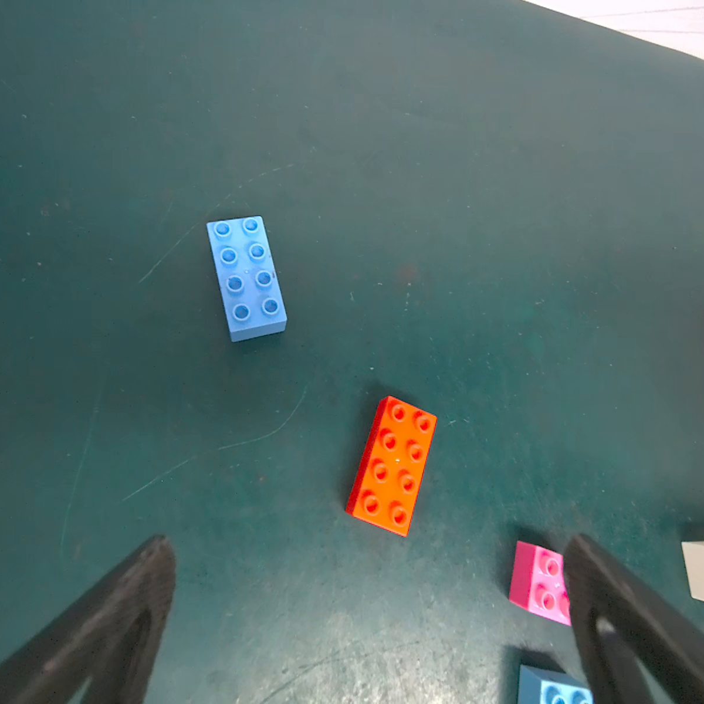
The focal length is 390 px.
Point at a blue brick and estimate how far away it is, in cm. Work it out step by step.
Position in the image: (253, 309)
Opposite edges: (234, 219), (260, 335)
Apparent span = sqrt((260 - 234)^2 + (335 - 219)^2) = 119 px
Real span ≈ 6.7 cm
Depth = focal length * real span / apparent span = 390 * 6.7 / 119 = 22.0 cm
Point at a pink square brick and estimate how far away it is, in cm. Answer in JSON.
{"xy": [539, 592], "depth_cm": 21.3}
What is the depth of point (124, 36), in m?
0.268
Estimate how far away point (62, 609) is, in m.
0.179
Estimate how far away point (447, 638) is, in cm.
21.4
